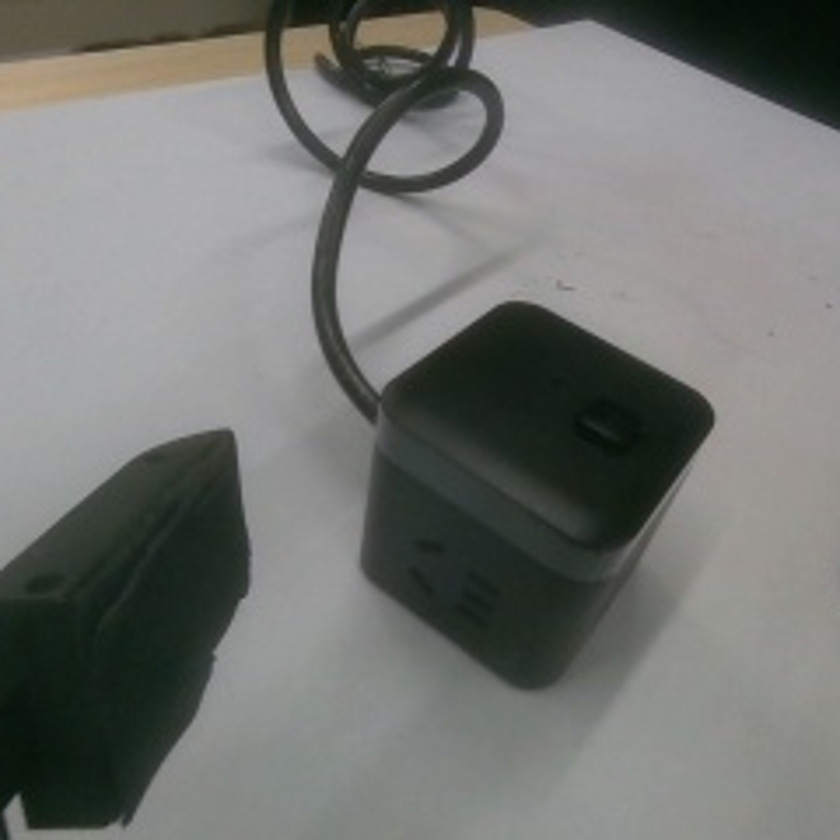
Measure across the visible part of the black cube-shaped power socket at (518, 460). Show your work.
True span ≈ 7.9 cm
Edges: (427, 625), (589, 334)
Span in pixels = sqrt((589 - 427)^2 + (625 - 334)^2) = 333 px
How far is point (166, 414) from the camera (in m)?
0.218
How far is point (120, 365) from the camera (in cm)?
22.8
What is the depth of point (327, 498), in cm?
20.7
